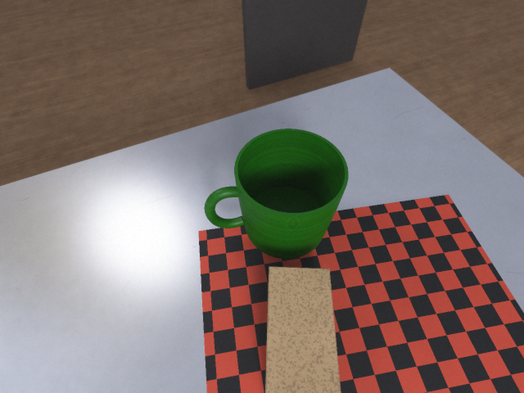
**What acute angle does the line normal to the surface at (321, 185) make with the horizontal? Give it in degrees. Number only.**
3

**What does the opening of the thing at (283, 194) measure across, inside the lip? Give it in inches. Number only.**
3.7

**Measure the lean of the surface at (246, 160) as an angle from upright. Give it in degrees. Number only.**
2

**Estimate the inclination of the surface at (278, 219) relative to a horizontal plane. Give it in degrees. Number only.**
90

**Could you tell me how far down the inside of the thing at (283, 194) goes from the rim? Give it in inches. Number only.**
3.3

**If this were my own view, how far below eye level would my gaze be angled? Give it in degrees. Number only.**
55

